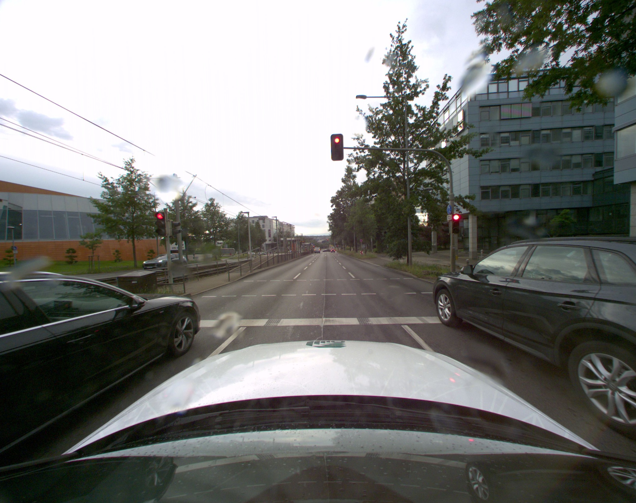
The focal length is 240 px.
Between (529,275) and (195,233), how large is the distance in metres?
47.2

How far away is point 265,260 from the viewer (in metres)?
22.3

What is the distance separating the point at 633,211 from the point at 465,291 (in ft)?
65.7

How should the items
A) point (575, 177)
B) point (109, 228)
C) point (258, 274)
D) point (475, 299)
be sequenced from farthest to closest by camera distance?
point (575, 177) > point (109, 228) > point (258, 274) > point (475, 299)

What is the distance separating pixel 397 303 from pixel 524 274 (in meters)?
3.90

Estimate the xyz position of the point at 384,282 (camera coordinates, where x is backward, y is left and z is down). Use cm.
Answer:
(-1100, -288, 149)

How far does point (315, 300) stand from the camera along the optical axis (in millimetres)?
7397

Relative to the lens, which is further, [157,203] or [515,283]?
[157,203]

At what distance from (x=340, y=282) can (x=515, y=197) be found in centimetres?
3216

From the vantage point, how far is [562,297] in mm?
2404

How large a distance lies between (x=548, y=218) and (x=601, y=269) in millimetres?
36054

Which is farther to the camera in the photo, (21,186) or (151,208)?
(21,186)

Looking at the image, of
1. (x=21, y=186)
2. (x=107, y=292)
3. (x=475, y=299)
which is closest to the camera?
(x=107, y=292)

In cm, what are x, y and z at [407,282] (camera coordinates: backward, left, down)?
(-1090, -388, 144)

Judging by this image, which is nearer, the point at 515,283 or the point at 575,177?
the point at 515,283

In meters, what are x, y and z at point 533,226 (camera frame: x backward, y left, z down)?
(-31.24, -27.75, -3.04)

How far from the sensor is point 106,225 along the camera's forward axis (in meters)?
29.3

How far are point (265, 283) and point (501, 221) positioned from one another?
37467mm

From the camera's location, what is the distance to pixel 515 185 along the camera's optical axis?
32291 millimetres

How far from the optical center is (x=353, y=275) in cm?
1393

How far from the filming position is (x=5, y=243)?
3375 centimetres

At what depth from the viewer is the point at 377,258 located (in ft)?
117

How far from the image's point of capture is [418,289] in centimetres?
909
